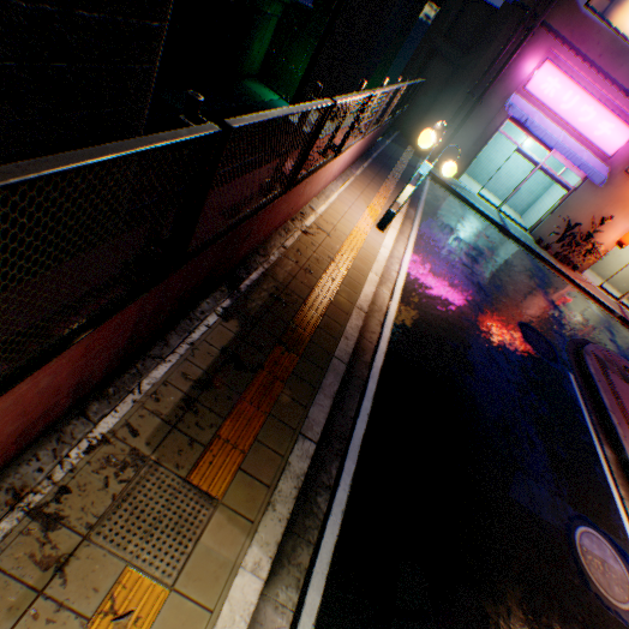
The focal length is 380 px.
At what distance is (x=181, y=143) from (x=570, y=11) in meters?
18.5

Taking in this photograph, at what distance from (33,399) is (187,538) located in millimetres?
1455

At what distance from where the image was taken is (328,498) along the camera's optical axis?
379cm

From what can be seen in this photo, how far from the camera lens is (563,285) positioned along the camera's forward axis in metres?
16.2

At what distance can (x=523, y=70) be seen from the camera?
15429 mm

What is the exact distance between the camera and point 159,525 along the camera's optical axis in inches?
107

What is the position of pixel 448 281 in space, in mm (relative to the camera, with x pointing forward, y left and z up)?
(9632, -3341, 795)

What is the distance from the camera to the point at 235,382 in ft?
13.0

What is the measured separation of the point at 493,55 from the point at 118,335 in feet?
59.8

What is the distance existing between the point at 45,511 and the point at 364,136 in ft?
29.3

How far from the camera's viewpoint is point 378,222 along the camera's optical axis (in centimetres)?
887

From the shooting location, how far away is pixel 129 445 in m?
3.01

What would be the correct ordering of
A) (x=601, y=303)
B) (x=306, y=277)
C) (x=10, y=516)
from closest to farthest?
(x=10, y=516) → (x=306, y=277) → (x=601, y=303)

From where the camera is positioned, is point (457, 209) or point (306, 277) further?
point (457, 209)

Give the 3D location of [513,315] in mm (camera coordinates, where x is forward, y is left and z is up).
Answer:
(10424, -5407, -45)

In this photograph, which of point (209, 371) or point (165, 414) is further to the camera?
point (209, 371)

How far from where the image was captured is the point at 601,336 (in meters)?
13.8

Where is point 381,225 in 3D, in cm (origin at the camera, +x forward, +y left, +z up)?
(886, -151, 200)

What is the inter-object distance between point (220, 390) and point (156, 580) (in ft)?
5.48

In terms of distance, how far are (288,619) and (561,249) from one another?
2019 centimetres

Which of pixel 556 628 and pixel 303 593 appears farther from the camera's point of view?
pixel 556 628

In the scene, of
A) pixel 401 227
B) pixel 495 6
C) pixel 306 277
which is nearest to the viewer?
pixel 306 277

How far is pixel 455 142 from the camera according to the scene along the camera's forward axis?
17.3 metres
